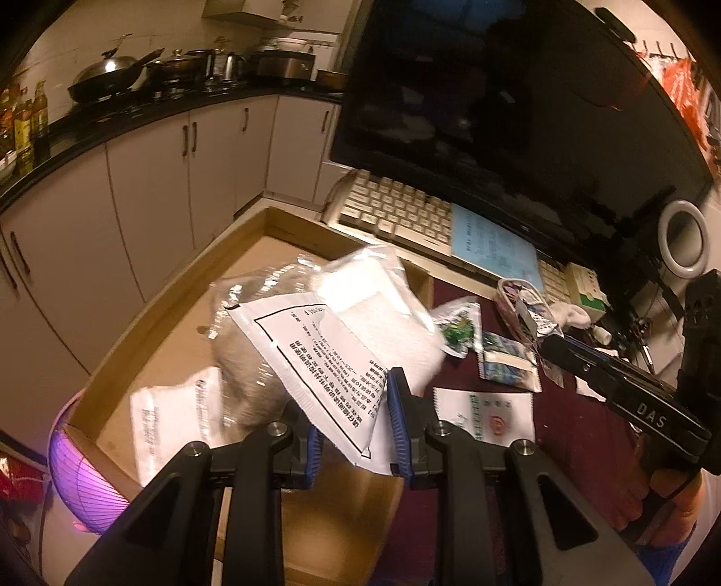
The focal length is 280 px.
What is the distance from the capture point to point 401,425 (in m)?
0.08

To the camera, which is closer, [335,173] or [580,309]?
[580,309]

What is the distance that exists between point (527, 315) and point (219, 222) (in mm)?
1406

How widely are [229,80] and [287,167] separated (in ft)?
2.34

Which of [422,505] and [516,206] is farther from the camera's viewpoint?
[516,206]

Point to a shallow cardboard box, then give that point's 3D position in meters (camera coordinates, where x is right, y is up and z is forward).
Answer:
(180, 311), at (-0.148, -0.007, 0.195)

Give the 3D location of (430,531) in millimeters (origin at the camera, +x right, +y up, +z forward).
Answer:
(51, -162, 142)

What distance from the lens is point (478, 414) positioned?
0.716 feet

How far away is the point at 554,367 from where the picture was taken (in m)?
0.17

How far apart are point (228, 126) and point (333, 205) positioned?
1.00m

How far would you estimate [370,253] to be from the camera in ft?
0.87

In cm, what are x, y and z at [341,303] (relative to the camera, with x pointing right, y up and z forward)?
(-1.4, 0.0, 22.6)

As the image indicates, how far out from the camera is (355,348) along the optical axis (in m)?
0.11

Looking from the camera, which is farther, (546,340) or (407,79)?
(407,79)

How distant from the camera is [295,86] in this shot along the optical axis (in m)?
1.18

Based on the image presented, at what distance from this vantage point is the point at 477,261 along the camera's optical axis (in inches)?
13.73

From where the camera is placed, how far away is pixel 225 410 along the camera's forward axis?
0.14m

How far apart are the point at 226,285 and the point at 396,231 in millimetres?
221

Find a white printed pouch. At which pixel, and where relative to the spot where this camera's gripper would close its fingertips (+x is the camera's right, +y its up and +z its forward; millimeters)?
[325,361], offset (-12, 15, -37)
